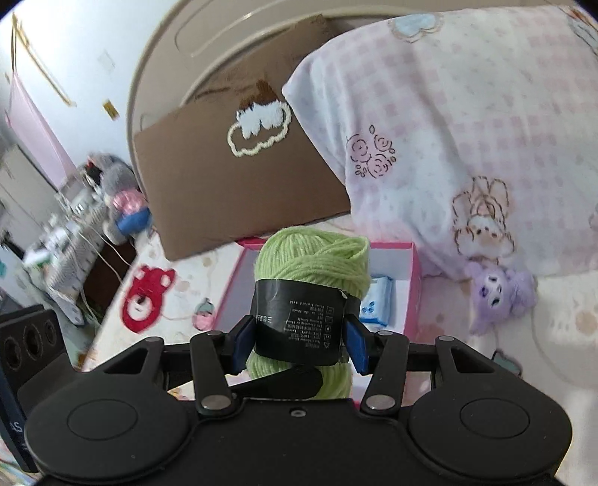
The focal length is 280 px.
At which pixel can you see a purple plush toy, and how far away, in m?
[497, 295], 0.302 m

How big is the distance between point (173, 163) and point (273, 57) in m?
0.362

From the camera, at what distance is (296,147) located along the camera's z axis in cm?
44.2

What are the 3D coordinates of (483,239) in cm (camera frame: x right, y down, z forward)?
(25.2, -2.7, 31.9)

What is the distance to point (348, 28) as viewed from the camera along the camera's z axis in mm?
327

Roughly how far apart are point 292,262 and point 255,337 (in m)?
0.041

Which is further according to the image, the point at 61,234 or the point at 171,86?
the point at 61,234

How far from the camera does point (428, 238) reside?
1.168 feet

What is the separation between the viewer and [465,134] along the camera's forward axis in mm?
280

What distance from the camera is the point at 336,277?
135mm

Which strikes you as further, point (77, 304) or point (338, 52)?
point (77, 304)

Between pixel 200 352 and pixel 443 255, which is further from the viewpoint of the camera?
pixel 443 255

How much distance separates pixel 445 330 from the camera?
0.354 m

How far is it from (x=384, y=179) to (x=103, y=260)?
122.7 centimetres

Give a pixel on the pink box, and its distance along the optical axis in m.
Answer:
[416, 277], 0.334 m

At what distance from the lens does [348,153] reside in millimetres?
366

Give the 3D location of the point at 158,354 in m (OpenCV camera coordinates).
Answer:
(-0.045, 0.031, 0.078)

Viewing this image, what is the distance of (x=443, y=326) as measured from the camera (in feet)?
1.177

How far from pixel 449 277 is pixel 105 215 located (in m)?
1.385
